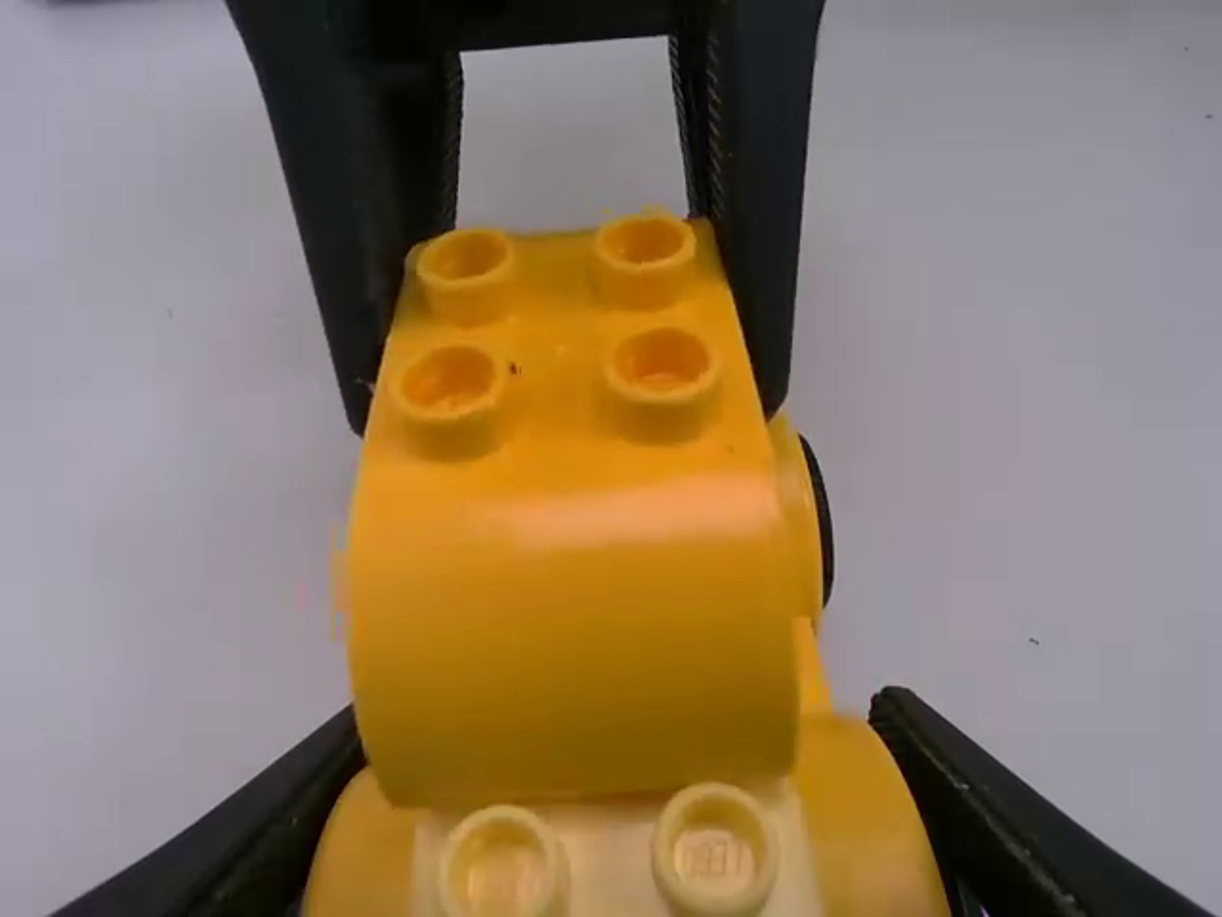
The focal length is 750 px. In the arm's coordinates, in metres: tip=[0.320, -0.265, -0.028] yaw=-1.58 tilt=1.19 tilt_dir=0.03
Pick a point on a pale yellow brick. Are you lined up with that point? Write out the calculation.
Pale yellow brick: at (611, 885)
Spot straight below the gripper: (631, 736)
Gap right in the image ≈ 0.001 m
Gap up in the image ≈ -0.023 m
Image right, in the arm's axes = (cos(yaw), sin(yaw)) = (cos(-1.58), sin(-1.58)) = (-0.009, -1.000)
Image up, in the arm's axes = (-sin(yaw), cos(yaw)) = (1.000, -0.009)
Move = gap right × image right + gap up × image up = 0.001 × (-0.009, -1.000) + (-0.023) × (1.000, -0.009) = (-0.023, -0.001) m
New position = tip + move = (0.320, -0.265) + (-0.023, -0.001) = (0.297, -0.266) m
Length of the move = √((-0.023)² + (-0.001)²) = 0.023 m
Lined up (within 0.02 m)? 0.023 ≥ 0.02, so no
